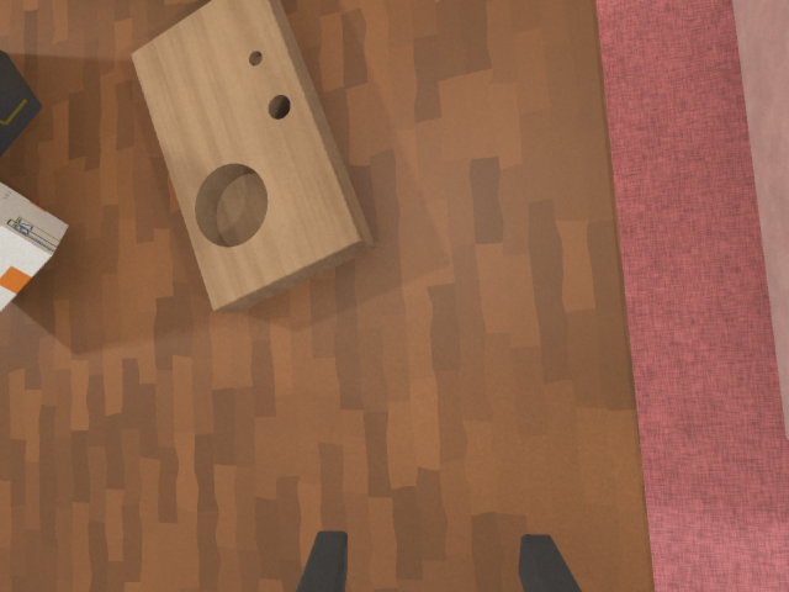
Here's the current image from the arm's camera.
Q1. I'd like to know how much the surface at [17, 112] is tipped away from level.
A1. 90 deg

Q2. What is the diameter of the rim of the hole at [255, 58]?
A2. 0.7cm

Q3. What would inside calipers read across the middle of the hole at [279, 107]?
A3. 1.1cm

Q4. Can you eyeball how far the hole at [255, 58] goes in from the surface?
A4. 0.4cm

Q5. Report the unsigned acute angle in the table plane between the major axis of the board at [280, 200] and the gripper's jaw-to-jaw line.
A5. 67 deg

